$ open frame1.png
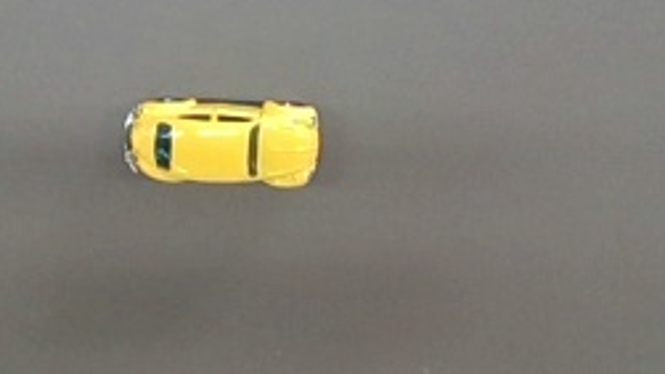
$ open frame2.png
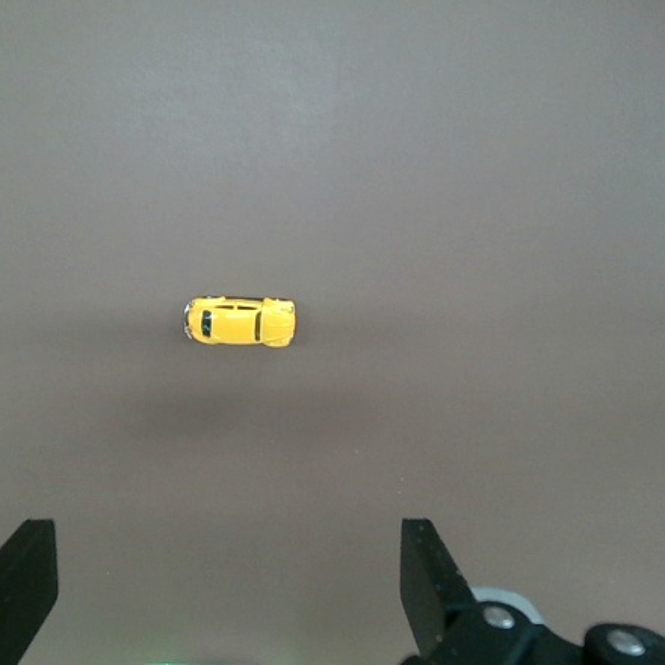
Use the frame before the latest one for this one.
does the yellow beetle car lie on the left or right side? Left
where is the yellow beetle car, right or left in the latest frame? Left
